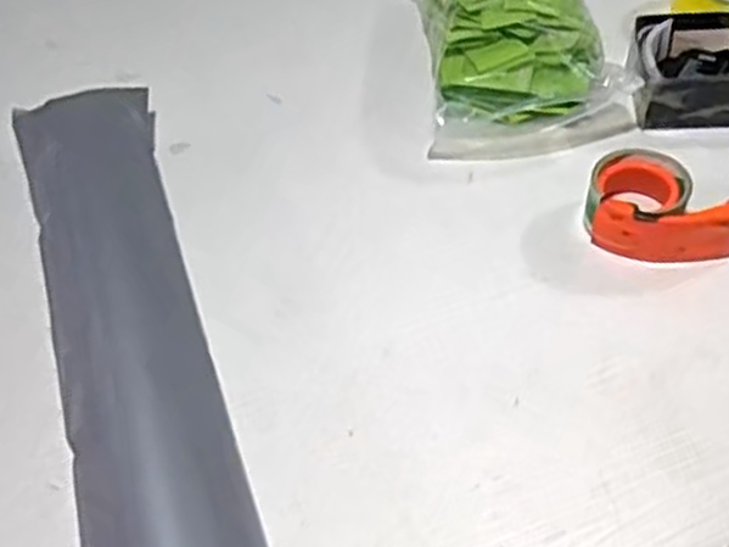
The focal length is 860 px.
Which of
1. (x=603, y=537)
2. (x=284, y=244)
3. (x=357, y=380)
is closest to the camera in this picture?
(x=603, y=537)

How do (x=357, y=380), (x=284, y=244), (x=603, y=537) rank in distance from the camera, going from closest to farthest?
(x=603, y=537)
(x=357, y=380)
(x=284, y=244)

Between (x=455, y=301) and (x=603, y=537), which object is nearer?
(x=603, y=537)

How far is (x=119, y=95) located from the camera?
84.9cm

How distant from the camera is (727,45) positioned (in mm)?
878

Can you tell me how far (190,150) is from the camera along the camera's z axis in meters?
0.856

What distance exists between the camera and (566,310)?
0.721 meters

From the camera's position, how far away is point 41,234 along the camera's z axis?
745 mm

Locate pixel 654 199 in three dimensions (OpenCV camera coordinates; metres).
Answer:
(0.249, -0.062, 0.745)

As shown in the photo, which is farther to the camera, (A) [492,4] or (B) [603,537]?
(A) [492,4]

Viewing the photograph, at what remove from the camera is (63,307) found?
2.230ft

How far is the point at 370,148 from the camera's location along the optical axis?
862 mm

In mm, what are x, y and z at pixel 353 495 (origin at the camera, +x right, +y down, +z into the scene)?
(-8, 163, 619)

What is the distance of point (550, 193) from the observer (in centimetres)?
80.1

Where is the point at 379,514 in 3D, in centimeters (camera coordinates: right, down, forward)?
(1.1, 17.5, 60.9)

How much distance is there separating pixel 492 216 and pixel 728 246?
20.4 centimetres

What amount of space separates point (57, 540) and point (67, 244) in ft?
0.799

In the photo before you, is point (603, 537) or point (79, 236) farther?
point (79, 236)

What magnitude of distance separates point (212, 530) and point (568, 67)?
54.1 centimetres

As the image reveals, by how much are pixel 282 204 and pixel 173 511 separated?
0.347 metres

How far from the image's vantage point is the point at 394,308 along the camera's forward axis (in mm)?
731

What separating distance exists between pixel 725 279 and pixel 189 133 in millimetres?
520

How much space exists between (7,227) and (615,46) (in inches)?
25.71
